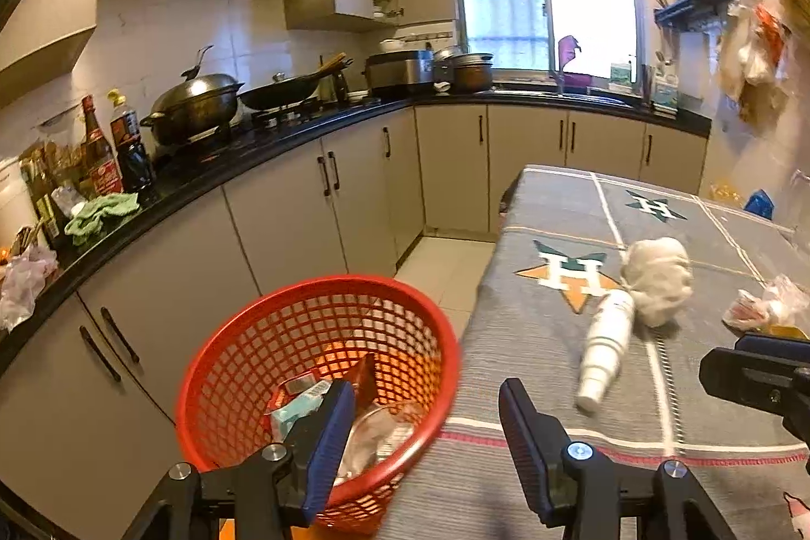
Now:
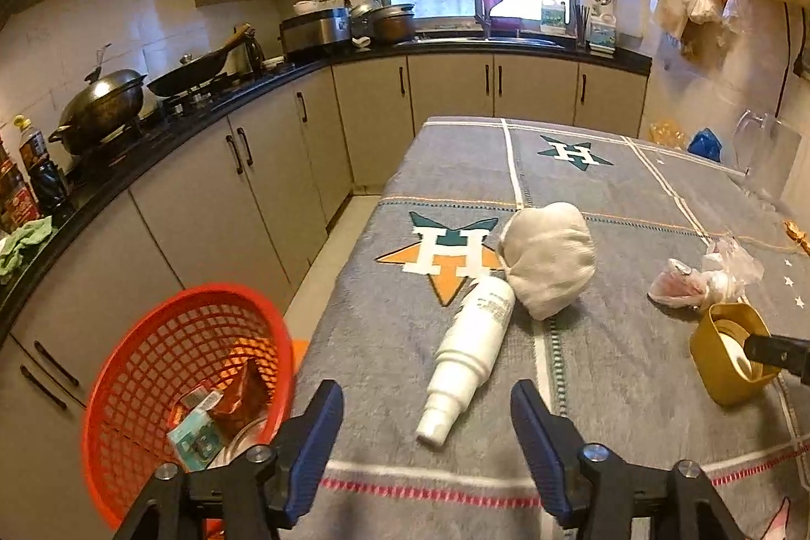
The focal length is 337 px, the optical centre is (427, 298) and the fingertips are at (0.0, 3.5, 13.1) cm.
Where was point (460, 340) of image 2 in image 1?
[605, 330]
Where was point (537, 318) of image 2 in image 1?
[650, 325]
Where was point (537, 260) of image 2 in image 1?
[654, 278]
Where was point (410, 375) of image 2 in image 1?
[562, 360]
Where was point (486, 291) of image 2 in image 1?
[619, 299]
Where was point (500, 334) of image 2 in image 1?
[629, 332]
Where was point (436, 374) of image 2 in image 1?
[589, 355]
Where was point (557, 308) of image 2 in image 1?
[665, 318]
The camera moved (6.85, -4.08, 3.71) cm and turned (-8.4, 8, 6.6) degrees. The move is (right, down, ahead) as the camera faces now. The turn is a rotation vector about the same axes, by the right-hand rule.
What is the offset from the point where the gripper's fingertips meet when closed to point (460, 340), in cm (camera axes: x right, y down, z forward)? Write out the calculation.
In image 1: (605, 330)
Lens distortion: too large to triangulate
Estimated depth: about 16.6 cm
Right of the camera = (x - centre x) * depth / focal length = (460 - 427) * 16.6 / 337 = 1.6 cm
Down from the camera = (y - centre y) * depth / focal length = (340 - 298) * 16.6 / 337 = 2.1 cm
Offset = (right, down, depth) - fingertips = (1.6, 2.1, 16.6) - (0.0, 3.5, 13.1) = (1.6, -1.4, 3.5) cm
Would the fingertips close on that exact spot? no
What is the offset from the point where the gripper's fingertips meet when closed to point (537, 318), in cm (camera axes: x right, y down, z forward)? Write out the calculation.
In image 1: (650, 325)
Lens distortion: noticeable, but triangulation still works here
Corrected for the turn = (650, 325) rotated by (8.4, -8, -6.6) degrees = (587, 254)
Disparity in y = 254 - 318 = -64 px
Pixels from centre = 254 - 298 = -44 px
Depth = (focal length * move down - pixels from centre * move ahead) / disparity = (337 * (-4.08) - (-44) * 3.71) / (-64) = (-1374.96 - (-163.24)) / (-64) = -1211.72 / (-64) = 18.9 cm
Right of the camera: about 6.4 cm
Down from the camera: about 1.2 cm
Offset = (right, down, depth) - fingertips = (6.4, 1.2, 18.9) - (0.0, 3.5, 13.1) = (6.4, -2.3, 5.8) cm
Would the fingertips close on that exact spot? no
